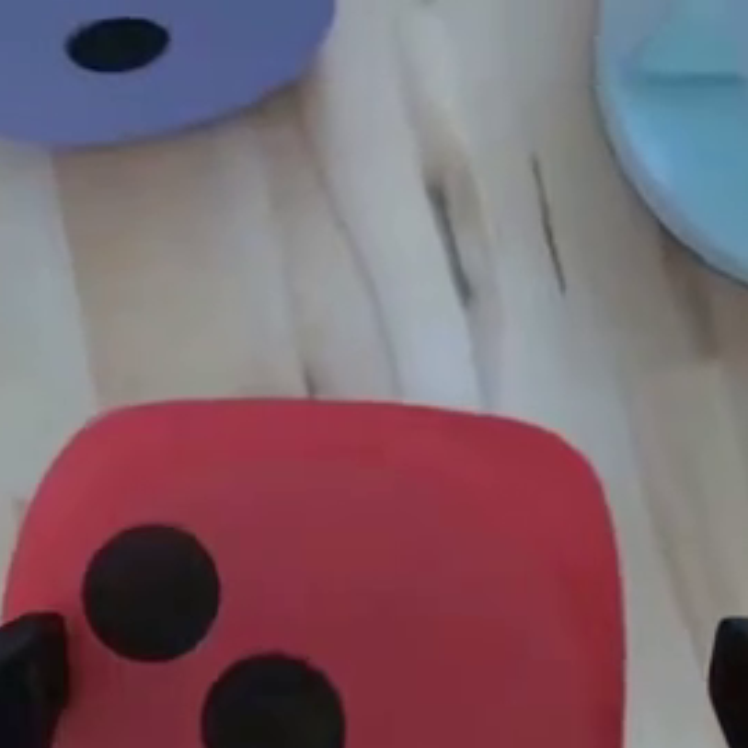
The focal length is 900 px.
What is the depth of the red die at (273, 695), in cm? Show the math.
Physical size ≈ 6.7 cm
Opposite edges: (70, 695), (622, 695)
Size in pixels = 622 - 70 = 552 px
Distance = focal length × physical size / size in pixels = 900 × 6.7 / 552 = 10.9 cm
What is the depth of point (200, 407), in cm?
11.8
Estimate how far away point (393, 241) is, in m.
0.191
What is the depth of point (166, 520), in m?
0.110
